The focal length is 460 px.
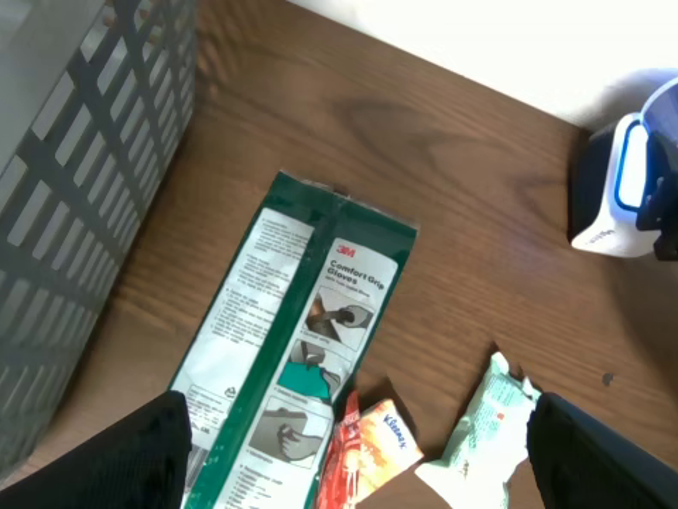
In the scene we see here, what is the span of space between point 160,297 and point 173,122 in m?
0.144

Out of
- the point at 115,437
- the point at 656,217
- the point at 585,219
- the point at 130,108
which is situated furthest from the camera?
the point at 585,219

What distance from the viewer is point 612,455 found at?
66 millimetres

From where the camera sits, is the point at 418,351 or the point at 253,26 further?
the point at 253,26

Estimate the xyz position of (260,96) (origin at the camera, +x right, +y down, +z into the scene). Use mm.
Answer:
(-76, -153, 450)

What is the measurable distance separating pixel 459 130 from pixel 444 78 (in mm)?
65

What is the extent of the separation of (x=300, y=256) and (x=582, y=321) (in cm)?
29.0

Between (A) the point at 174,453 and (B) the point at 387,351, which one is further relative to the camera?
(B) the point at 387,351

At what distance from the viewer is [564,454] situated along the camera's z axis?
79 mm

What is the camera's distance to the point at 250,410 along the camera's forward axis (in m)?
0.350

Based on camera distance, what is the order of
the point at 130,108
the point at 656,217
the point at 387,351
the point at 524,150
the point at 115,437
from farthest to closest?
the point at 524,150 > the point at 387,351 > the point at 656,217 > the point at 130,108 > the point at 115,437

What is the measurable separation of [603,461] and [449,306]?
0.366 meters

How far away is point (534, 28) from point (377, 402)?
37.5 cm

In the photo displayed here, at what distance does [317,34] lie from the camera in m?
0.482

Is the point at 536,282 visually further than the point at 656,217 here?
Yes

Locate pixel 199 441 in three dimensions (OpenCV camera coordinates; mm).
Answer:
(-104, 140, 345)

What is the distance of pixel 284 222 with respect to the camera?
407 mm

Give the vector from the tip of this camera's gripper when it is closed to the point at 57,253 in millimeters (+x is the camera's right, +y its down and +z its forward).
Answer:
(-129, -34, 115)

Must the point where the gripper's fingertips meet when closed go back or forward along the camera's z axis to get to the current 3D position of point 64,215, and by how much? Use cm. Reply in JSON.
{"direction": "forward", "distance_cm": 10.5}

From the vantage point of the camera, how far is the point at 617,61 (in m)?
0.426

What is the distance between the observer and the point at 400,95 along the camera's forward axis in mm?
481

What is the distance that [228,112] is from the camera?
43.9cm

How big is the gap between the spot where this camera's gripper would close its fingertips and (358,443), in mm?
270

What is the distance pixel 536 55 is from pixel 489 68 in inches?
1.94

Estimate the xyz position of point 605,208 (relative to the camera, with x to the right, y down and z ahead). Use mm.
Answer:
(248, -43, 416)

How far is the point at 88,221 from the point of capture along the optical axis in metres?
0.234

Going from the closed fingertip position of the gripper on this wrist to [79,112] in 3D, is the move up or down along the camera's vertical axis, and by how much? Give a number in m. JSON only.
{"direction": "up", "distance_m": 0.089}
